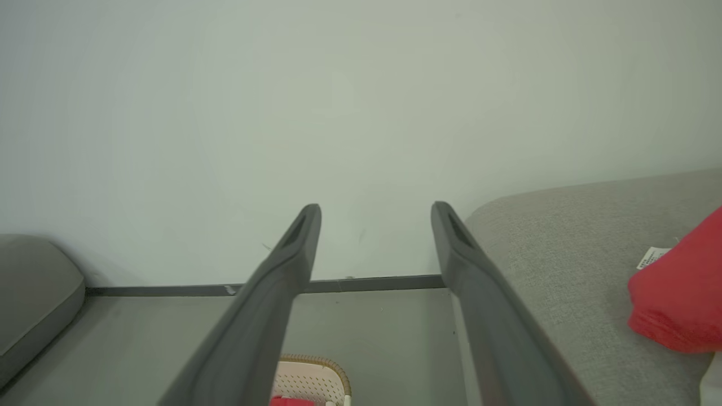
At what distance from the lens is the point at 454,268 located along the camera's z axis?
0.269 feet

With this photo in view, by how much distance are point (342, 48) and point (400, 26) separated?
0.308ft

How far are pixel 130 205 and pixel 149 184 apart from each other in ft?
0.392

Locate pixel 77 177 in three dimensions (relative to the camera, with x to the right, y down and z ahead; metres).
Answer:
(-0.736, -0.059, 0.693)

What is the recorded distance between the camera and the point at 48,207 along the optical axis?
2.537ft

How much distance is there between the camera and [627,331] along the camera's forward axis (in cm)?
20.2

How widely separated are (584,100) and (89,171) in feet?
3.471

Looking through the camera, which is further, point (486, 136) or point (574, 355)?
point (486, 136)

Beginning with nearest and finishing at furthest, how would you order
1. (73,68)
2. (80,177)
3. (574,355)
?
(574,355), (73,68), (80,177)

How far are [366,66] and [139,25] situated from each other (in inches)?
15.86

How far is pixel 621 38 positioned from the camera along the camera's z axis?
36.7 centimetres

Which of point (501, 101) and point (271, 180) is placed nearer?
point (501, 101)

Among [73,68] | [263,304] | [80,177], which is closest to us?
[263,304]

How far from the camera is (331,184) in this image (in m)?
0.586

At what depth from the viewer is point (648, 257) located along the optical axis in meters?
0.240

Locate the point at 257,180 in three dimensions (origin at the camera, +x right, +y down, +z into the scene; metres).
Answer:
(-0.226, -0.044, 0.610)

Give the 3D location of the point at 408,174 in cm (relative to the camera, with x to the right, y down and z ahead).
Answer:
(9.3, -5.1, 54.5)

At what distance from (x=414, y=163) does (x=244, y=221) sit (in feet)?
1.430

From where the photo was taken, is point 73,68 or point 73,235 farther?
point 73,235

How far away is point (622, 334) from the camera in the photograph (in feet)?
0.662

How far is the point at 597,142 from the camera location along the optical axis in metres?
0.452

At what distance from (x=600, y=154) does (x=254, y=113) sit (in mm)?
614

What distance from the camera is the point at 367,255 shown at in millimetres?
686
